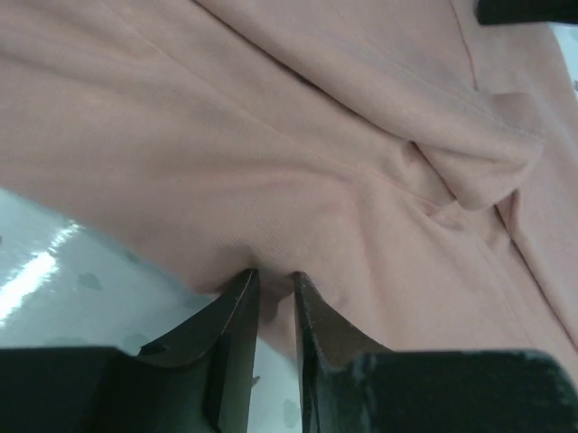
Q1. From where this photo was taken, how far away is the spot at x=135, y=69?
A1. 128 millimeters

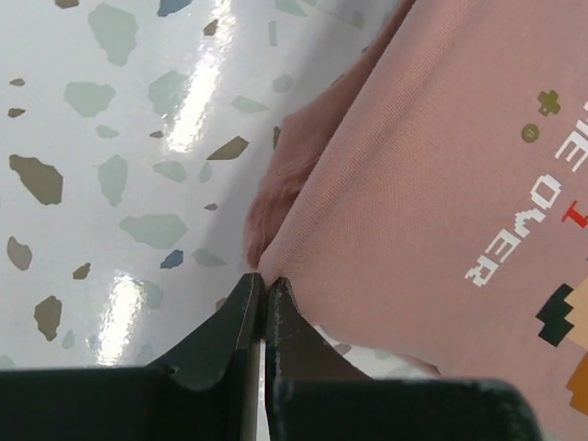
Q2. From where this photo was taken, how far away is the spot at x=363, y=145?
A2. 147 millimeters

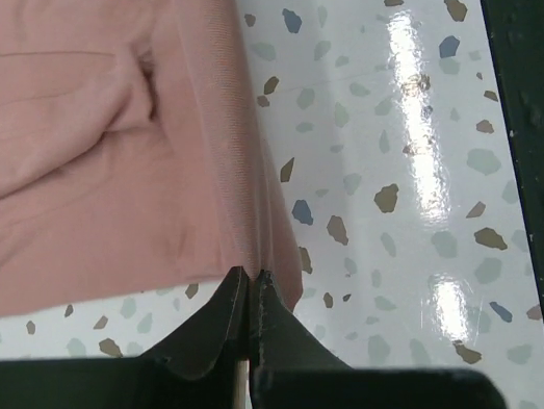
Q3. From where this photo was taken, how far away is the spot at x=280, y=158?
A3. 281 millimeters

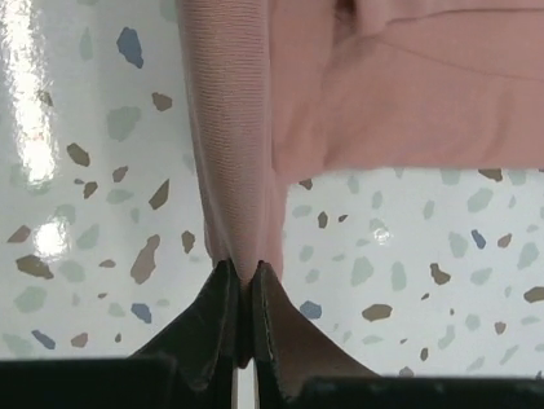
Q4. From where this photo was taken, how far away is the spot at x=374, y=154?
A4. 291 millimeters

